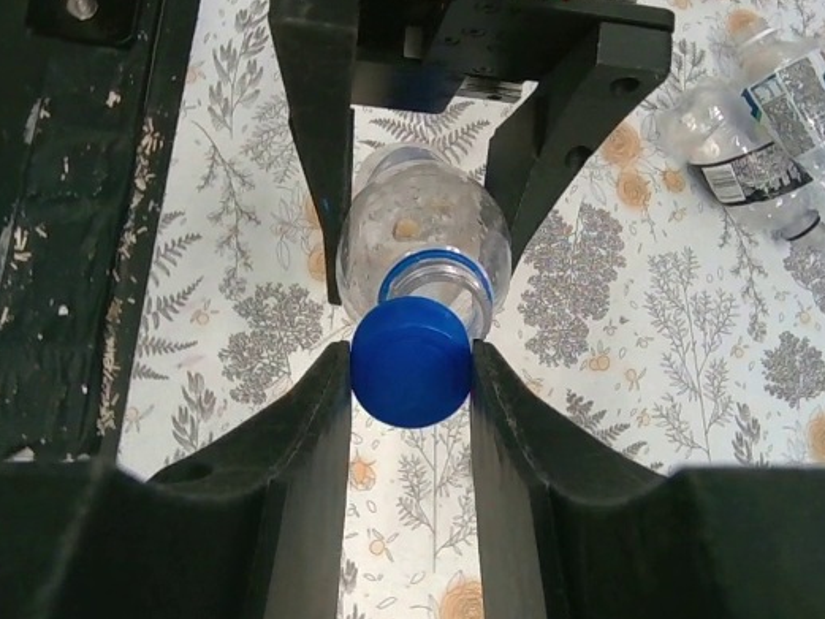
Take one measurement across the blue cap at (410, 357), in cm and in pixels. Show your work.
True size ≈ 3.1 cm
Edge pixels: (410, 296), (410, 426)
Size in pixels = 426 − 296 = 130 px
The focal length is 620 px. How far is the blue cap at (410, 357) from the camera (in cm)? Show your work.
Distance = focal length × true size / size in pixels = 620 × 3.1 / 130 = 14.8 cm
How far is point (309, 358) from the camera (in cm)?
41.8
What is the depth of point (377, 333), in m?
0.142
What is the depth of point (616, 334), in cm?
46.8
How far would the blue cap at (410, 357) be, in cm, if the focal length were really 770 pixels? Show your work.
Distance = focal length × true size / size in pixels = 770 × 3.1 / 130 = 18.4 cm
